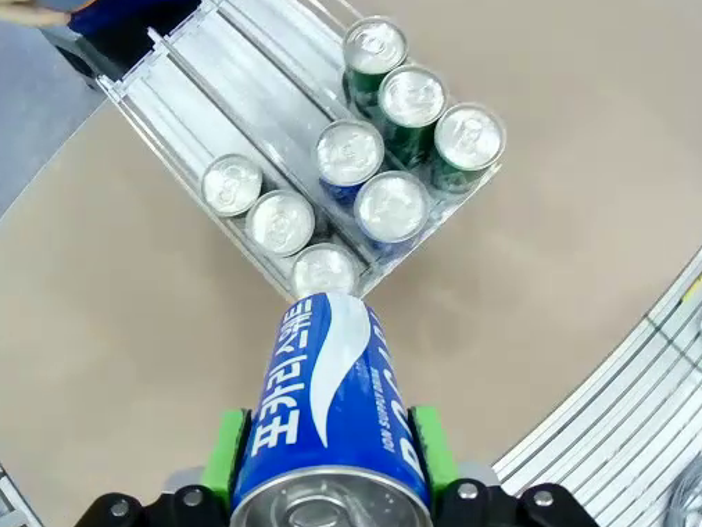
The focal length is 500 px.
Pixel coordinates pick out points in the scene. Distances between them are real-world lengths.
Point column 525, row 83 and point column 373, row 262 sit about 0.258 m from each other.
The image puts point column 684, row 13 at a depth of 0.493 m.
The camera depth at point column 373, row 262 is 0.483 m.
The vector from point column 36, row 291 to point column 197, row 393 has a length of 0.242 m.
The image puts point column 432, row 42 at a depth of 0.508 m.
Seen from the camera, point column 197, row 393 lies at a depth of 0.500 m.
